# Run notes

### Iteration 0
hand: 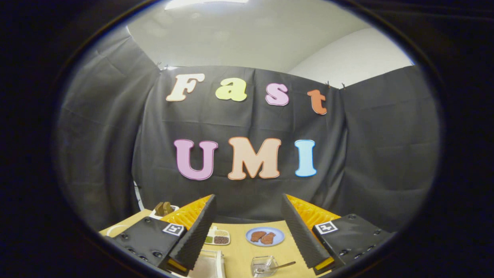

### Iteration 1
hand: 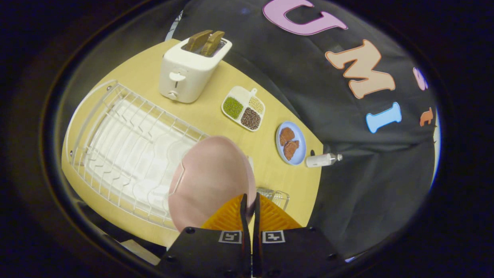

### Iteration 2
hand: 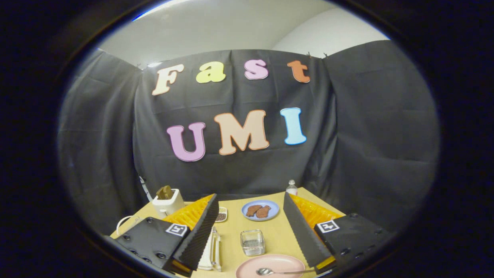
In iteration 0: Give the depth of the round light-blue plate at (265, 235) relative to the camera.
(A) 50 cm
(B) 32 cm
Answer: A
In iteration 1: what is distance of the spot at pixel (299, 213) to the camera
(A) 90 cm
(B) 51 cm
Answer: B
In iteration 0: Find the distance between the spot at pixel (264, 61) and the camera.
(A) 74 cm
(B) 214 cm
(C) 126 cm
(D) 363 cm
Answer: B
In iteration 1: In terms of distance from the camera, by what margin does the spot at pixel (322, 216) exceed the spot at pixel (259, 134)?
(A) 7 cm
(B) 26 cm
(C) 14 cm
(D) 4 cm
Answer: B
